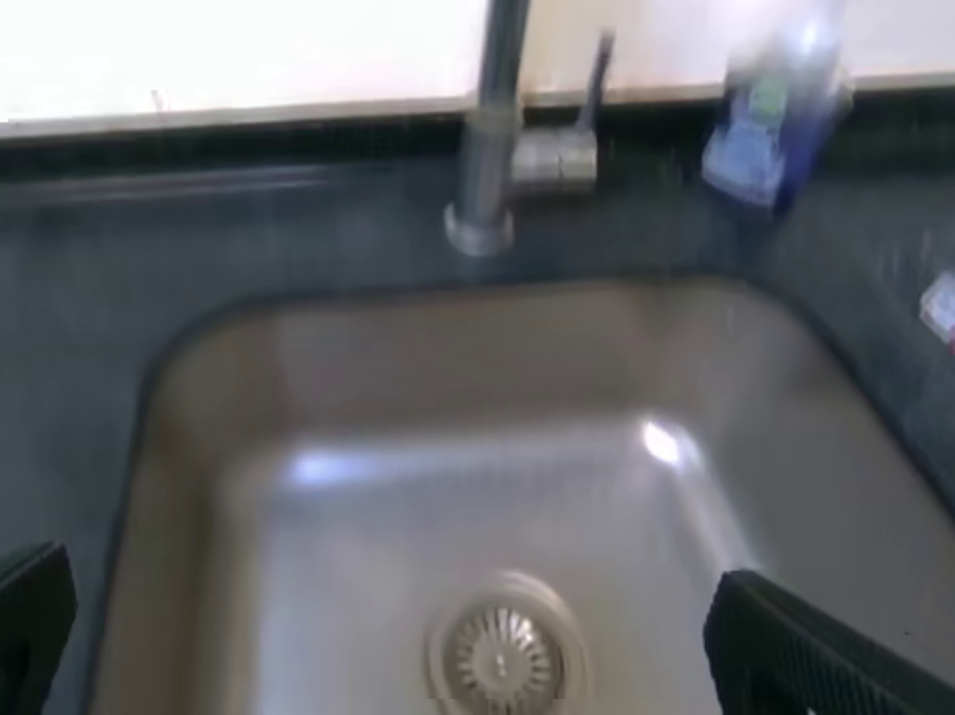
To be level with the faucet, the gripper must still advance 37.6 centimetres.
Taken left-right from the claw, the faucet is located 9.3 centimetres right.
